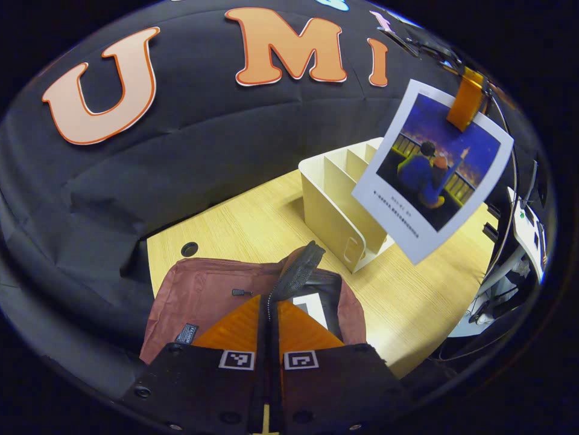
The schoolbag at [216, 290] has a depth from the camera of 0.31 m.
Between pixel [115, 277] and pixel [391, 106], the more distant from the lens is pixel [391, 106].
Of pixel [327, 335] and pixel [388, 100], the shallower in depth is pixel [327, 335].
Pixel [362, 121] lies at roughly 0.67 m from the camera.
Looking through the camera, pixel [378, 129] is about 0.78 m away.
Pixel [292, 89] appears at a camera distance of 0.42 m.
